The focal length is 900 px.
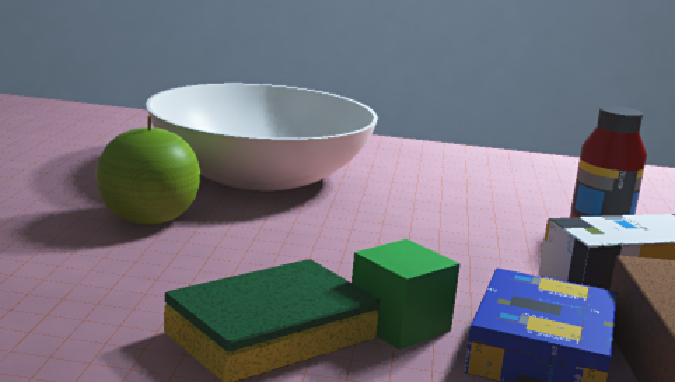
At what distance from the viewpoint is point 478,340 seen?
18.11 inches

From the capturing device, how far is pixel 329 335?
1.538 ft

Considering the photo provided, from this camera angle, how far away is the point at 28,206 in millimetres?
642

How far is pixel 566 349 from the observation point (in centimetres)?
44.6

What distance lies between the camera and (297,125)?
0.819 metres

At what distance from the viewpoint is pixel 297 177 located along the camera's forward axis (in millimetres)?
689
